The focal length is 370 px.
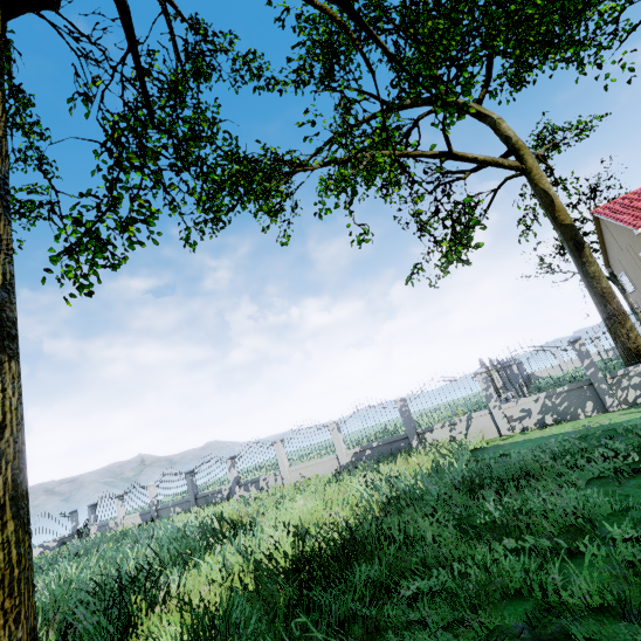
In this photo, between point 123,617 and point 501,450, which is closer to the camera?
point 123,617

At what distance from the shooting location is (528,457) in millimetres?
8610

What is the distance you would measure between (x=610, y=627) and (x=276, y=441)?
52.2ft

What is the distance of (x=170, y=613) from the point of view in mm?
5859

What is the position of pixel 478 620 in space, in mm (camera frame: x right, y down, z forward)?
(1465, 2776, 3675)

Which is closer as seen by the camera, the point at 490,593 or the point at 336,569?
the point at 490,593

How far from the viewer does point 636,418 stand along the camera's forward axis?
9460 mm

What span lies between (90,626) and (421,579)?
5.06 m

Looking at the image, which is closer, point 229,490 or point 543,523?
point 543,523

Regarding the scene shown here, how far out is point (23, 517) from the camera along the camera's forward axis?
8.96 ft

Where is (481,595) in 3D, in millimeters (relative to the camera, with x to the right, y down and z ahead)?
(1524, 2612, 3757)

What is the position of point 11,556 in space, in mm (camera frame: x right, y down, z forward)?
(-2097, 1583, 2550)

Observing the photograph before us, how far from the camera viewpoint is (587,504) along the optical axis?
5096mm

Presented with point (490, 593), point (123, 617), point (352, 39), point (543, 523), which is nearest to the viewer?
point (490, 593)

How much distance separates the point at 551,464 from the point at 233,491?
613 inches

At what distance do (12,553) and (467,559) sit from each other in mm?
4667

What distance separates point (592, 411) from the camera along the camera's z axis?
1219 cm

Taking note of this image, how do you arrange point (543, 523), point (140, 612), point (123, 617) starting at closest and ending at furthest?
point (543, 523) → point (140, 612) → point (123, 617)

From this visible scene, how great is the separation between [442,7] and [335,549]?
13738 millimetres

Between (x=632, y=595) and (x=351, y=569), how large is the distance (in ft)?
10.6

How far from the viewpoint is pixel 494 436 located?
13502 mm

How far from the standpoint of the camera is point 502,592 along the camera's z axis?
3.88m

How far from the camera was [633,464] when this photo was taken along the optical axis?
20.9 feet
